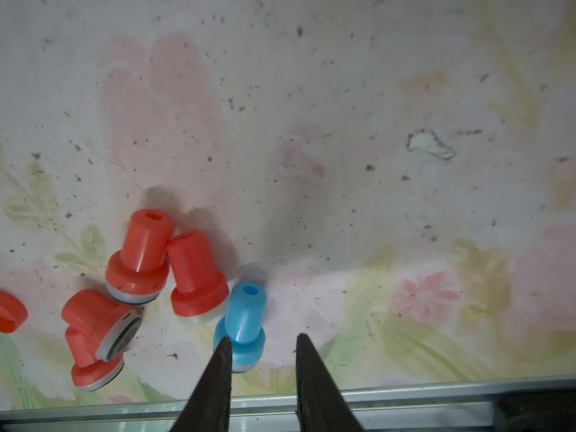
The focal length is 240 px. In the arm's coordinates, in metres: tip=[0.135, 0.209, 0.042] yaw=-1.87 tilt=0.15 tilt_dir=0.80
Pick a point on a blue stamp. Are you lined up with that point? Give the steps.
Blue stamp: at (243, 318)
Spot straight below the gripper: (269, 304)
Error right in the image ~ -0.011 m
Error up in the image ~ -0.001 m
Image right, in the arm's axes = (cos(yaw), sin(yaw)) = (cos(-1.87), sin(-1.87)) = (-0.295, -0.956)
Image up, in the arm's axes = (-sin(yaw), cos(yaw)) = (0.956, -0.295)
Move = error right * image right + error up * image up = -0.011 * (-0.295, -0.956) + (-0.001) * (0.956, -0.295) = (0.002, 0.011) m
Target = tip + move = (0.135, 0.209) + (0.002, 0.011) = (0.137, 0.220) m
Length of the move = sqrt(0.002**2 + 0.011**2) = 0.011 m
Lined up (within 0.02 m)? 0.011 < 0.02, so yes
